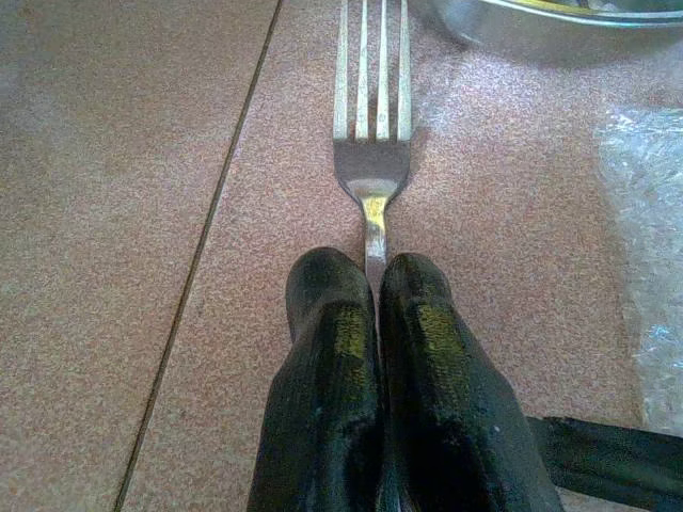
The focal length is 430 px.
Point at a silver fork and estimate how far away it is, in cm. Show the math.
Pixel: (370, 168)
Edges: (334, 156), (409, 156)
Size in pixels = 409 - 334 = 75 px
Actual size ≈ 2.2 cm
Distance = focal length · actual size / size in pixels = 430 · 2.2 / 75 = 12.6 cm
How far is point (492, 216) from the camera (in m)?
0.118
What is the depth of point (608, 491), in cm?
8.5
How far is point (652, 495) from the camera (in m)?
0.084
